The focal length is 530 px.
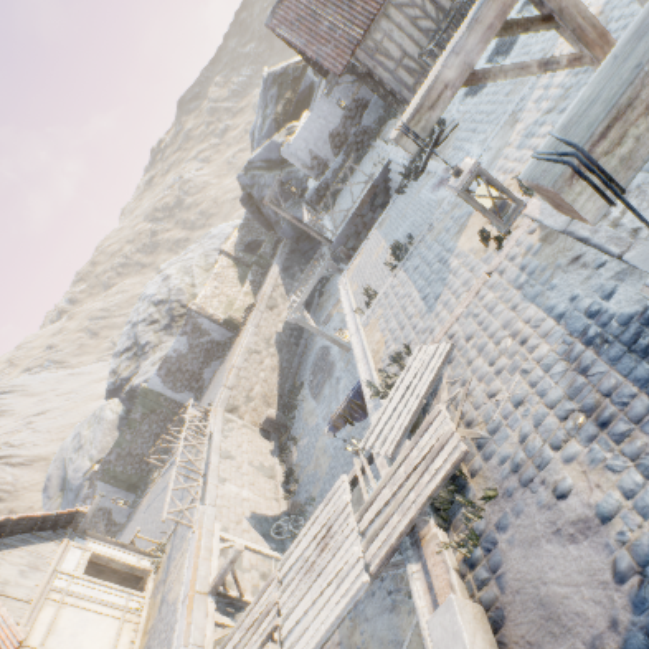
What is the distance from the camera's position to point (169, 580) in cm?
1654

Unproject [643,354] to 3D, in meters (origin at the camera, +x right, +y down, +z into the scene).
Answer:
(3.01, 0.27, 4.60)

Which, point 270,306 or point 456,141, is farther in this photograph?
point 270,306

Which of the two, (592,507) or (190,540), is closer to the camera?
(592,507)

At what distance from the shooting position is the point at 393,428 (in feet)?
25.8

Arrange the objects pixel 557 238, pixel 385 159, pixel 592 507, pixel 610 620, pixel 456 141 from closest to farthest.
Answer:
pixel 610 620 → pixel 592 507 → pixel 557 238 → pixel 456 141 → pixel 385 159

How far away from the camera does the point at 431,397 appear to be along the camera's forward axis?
7.81m

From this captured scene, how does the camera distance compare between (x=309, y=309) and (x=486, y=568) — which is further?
(x=309, y=309)

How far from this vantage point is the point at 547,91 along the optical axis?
10144mm

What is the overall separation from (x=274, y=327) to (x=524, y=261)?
24.7 metres

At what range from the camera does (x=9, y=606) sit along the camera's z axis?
1487 centimetres

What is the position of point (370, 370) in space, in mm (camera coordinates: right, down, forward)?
(967, 949, 10459)

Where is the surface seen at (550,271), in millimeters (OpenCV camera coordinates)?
(3011, -694, 6743)

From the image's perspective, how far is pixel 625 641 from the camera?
3308mm

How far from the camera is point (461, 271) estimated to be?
9279 millimetres

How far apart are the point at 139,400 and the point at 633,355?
1308 inches

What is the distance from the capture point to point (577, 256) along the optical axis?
639 centimetres

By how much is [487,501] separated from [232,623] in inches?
405

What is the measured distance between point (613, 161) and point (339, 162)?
2673 centimetres

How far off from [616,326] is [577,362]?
0.55 metres

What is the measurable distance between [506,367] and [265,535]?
1372 centimetres

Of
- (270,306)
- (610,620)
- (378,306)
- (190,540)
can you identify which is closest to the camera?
(610,620)

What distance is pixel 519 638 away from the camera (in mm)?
4117
